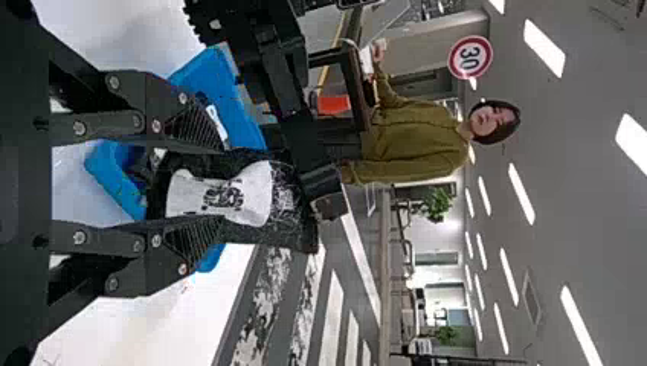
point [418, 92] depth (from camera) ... 8.00 metres
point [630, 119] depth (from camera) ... 2.63 metres
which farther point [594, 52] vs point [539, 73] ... Point [539, 73]
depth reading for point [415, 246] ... 9.00 metres
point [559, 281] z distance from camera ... 4.21 metres
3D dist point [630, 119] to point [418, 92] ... 5.63 metres
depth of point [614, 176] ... 3.00 metres
